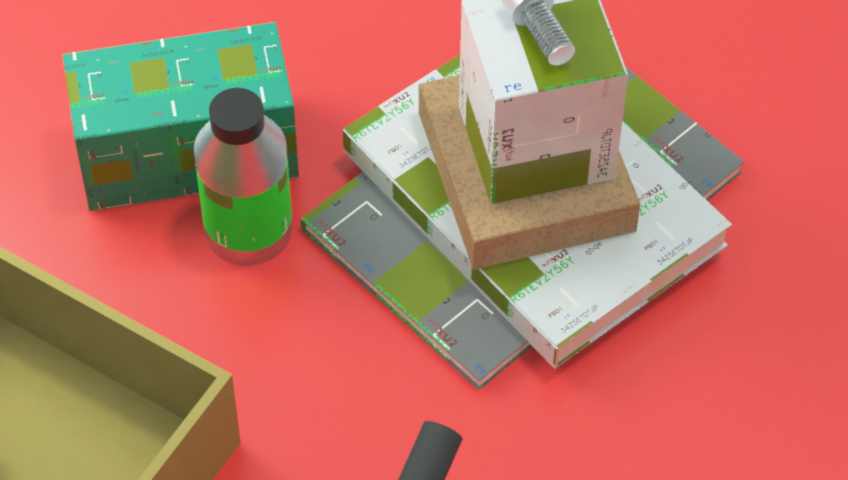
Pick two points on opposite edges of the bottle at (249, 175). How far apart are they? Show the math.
Physical span ~ 5.1 cm
Edges: (198, 181), (288, 171)
Span in pixels = sqrt((288 - 198)**2 + (181 - 171)**2) = 91 px
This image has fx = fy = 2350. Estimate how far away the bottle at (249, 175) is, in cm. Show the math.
Depth = focal length * physical span / span in pixels = 2350 * 5.1 / 91 = 131.7 cm
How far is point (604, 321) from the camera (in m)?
1.33
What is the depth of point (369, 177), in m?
1.39
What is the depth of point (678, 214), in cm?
135.2
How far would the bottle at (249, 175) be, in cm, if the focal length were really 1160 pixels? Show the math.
Depth = focal length * physical span / span in pixels = 1160 * 5.1 / 91 = 65.0 cm
